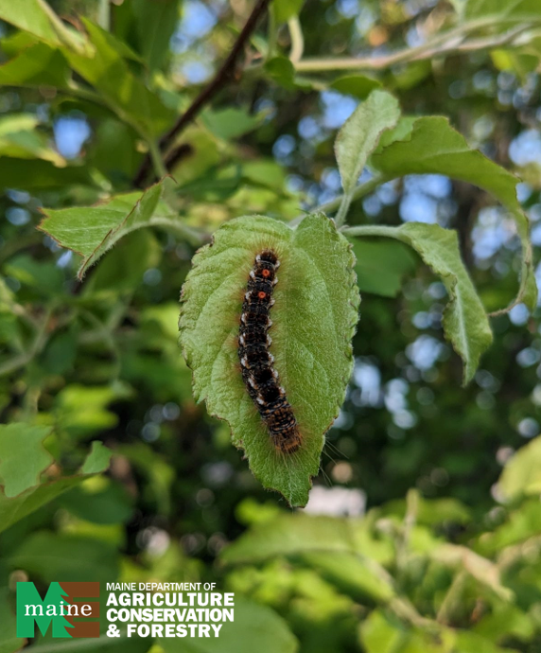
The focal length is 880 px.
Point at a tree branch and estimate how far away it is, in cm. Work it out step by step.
Pixel: (414, 53)
Edges: (297, 70), (532, 26)
Size in the image = √((532 - 297)² + (70 - 26)²) = 239 px
True size ≈ 5.9 cm
Distance from the camera = focal length × true size / size in the image = 880 × 5.9 / 239 = 21.7 cm
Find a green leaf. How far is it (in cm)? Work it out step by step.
Pixel: (293, 337)
Edges: (268, 218), (293, 504)
Size in the image = √((293 - 268)² + (504 - 218)²) = 287 px
True size ≈ 4.7 cm
Distance from the camera = focal length × true size / size in the image = 880 × 4.7 / 287 = 14.4 cm
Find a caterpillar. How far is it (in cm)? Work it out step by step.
Pixel: (263, 357)
Edges: (255, 256), (282, 451)
Size in the image = √((282 - 255)² + (451 - 256)²) = 197 px
True size ≈ 3.5 cm
Distance from the camera = focal length × true size / size in the image = 880 × 3.5 / 197 = 15.6 cm
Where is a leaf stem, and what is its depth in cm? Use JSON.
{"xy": [371, 230], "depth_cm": 15.7}
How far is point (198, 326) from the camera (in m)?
0.145
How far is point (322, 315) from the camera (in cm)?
14.3
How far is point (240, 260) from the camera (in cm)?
14.9
